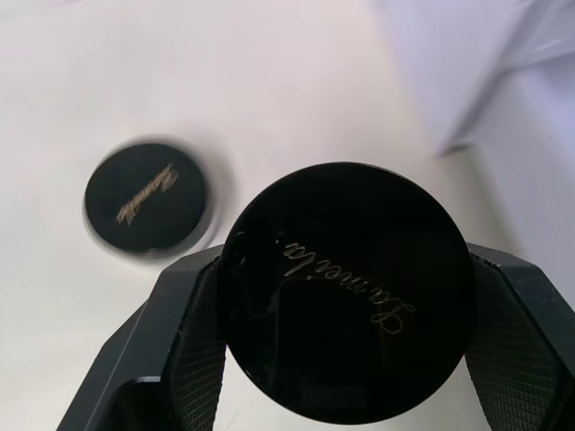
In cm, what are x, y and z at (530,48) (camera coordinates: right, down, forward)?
(7.9, -5.5, 13.1)

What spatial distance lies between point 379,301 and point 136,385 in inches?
1.78

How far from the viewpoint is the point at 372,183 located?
7.8 centimetres

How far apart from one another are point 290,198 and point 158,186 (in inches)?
4.66

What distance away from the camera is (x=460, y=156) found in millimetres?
196

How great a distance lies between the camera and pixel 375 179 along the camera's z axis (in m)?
0.078

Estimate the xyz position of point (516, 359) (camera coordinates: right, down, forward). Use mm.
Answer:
(37, 23, 64)

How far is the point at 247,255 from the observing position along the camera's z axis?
0.264 ft

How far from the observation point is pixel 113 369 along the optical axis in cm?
5.8

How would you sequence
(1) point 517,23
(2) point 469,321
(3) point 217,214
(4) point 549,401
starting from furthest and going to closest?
(3) point 217,214, (1) point 517,23, (2) point 469,321, (4) point 549,401

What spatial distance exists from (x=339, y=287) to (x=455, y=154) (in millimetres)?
145

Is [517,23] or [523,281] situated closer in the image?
[523,281]

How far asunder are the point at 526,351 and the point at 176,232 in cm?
14.4

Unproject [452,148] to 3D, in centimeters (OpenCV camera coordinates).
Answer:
(7.8, -3.2, 19.2)

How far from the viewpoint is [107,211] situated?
17.9cm

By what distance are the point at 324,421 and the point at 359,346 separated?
0.056 feet

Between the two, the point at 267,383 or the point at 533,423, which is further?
the point at 267,383

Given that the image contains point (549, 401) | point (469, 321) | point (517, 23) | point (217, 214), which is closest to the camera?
point (549, 401)

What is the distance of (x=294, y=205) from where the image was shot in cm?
8.0

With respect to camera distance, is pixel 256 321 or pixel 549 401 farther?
pixel 256 321

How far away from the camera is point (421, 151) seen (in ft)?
0.656

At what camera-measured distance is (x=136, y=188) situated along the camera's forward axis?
0.182 meters
